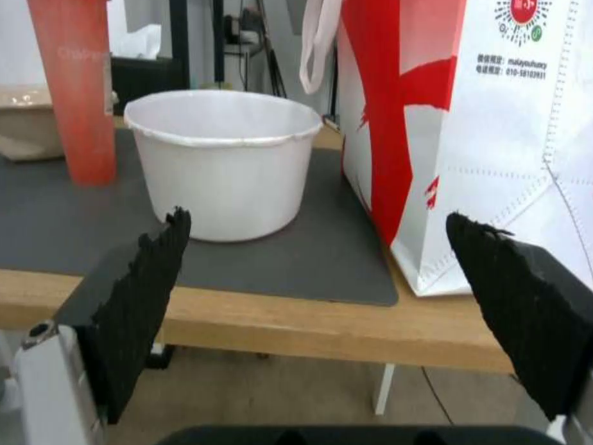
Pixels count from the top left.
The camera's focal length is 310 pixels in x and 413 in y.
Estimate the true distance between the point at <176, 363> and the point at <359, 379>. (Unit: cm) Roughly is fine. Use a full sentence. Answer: The distance separating the point at <176, 363> and the point at <359, 379> is roughly 77 centimetres.
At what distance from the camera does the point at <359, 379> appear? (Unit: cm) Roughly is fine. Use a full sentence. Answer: Relative to the camera, the point at <359, 379> sits at a depth of 134 centimetres.
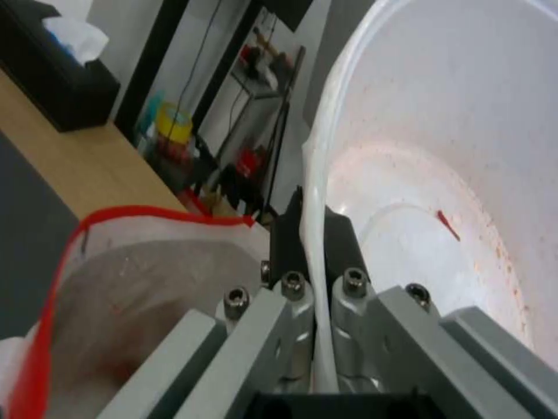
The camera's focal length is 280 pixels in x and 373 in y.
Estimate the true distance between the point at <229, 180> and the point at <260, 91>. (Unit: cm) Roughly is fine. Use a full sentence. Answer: The distance separating the point at <229, 180> and the point at <260, 91> is roughly 62 centimetres.
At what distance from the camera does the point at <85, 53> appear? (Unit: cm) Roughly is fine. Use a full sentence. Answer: Relative to the camera, the point at <85, 53> sits at a depth of 59 centimetres.
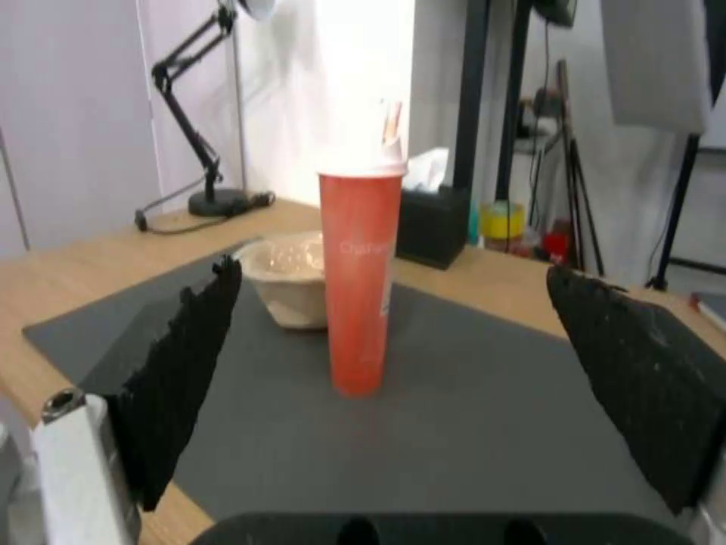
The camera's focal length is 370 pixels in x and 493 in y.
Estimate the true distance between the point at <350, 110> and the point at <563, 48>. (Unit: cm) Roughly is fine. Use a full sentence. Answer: The distance separating the point at <350, 110> and the point at <563, 48> is roughly 225 centimetres.
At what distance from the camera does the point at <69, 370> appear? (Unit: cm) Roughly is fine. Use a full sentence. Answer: Relative to the camera, the point at <69, 370> sits at a depth of 42 centimetres.
